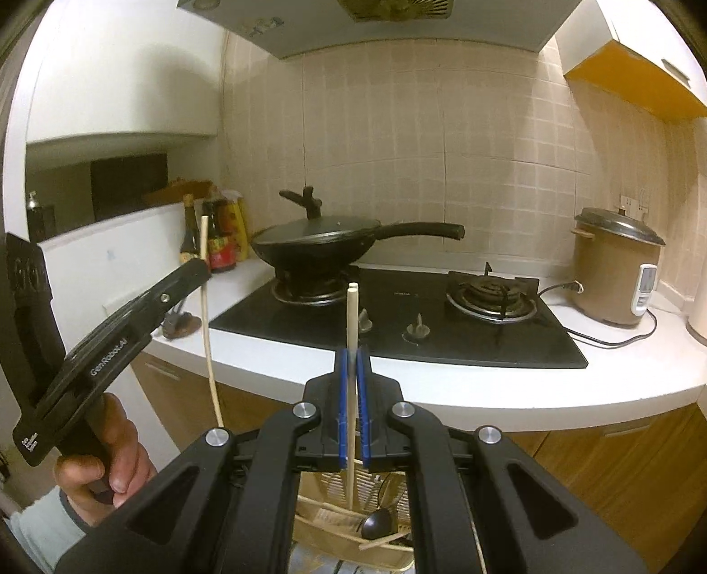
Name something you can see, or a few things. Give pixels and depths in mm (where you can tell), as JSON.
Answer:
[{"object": "dark spoon", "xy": [376, 524], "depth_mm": 163}, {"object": "white counter", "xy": [488, 393], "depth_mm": 324}, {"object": "cream slatted basket", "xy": [317, 537]}, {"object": "black gas hob", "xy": [443, 329], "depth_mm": 481}, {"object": "brown rice cooker", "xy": [617, 275]}, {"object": "lidded black wok", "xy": [321, 244], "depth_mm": 507}]

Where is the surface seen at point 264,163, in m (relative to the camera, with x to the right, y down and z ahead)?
(-0.316, -0.440, 0.883)

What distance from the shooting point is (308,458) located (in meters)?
0.062

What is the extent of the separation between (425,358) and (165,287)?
363mm

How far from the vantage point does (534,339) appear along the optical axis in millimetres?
420

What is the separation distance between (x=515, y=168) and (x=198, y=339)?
0.930 m

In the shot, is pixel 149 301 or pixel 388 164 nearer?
pixel 149 301

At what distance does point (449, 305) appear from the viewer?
1.870ft

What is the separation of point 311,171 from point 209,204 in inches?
13.82

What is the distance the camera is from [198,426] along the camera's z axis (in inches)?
22.46

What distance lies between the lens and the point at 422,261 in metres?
0.864

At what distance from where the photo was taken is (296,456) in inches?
2.42

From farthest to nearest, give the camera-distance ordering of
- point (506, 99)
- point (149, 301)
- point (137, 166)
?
1. point (137, 166)
2. point (506, 99)
3. point (149, 301)

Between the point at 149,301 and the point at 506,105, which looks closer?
the point at 149,301

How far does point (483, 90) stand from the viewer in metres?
0.614

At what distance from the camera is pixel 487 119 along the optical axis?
2.127 feet

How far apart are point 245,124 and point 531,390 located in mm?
1121

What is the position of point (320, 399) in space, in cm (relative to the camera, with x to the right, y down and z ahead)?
(-1.1, 3.6, 8.3)
